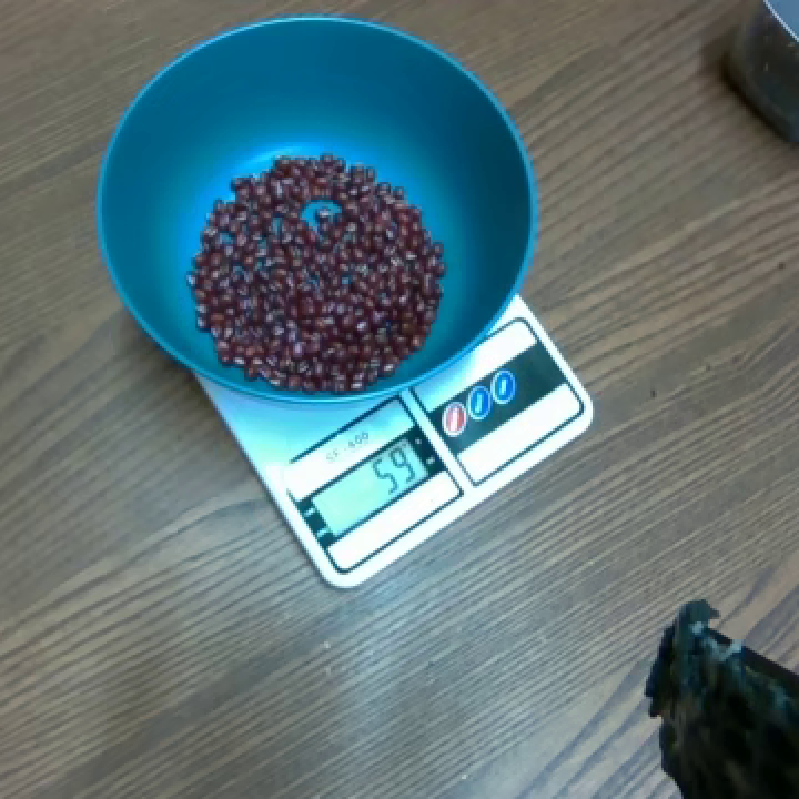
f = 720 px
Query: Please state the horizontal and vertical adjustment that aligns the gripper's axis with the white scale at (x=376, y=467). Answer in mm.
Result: Right: 25 mm / down: 100 mm
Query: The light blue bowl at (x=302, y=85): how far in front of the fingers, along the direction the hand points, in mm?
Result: 283 mm
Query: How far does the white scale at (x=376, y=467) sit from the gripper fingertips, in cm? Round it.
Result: 24 cm
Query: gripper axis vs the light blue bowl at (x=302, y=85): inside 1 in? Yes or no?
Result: No
